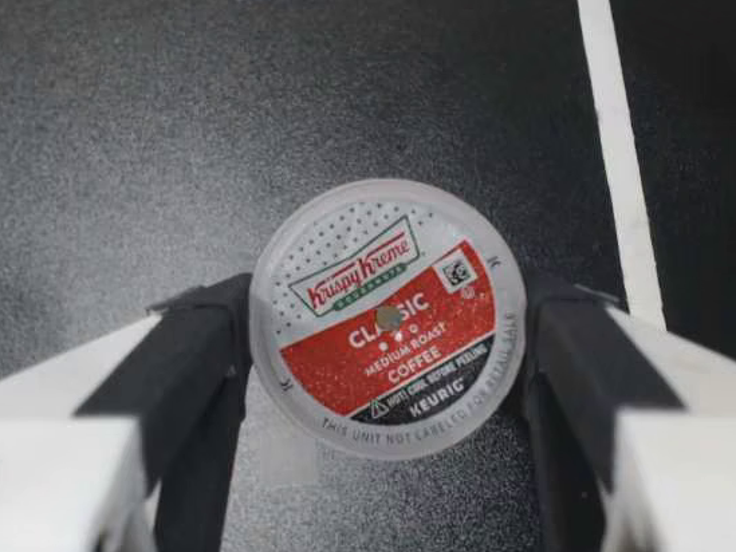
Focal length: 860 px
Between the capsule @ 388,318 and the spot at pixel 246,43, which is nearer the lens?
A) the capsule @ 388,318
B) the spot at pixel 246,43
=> A)
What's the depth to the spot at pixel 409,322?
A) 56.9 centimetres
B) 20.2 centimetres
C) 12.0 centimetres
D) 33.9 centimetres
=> C)
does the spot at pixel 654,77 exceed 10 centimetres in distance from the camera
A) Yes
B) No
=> A)
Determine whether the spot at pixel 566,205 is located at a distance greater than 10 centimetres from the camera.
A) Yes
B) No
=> A)
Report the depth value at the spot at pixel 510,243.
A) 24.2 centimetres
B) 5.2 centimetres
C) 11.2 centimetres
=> A)
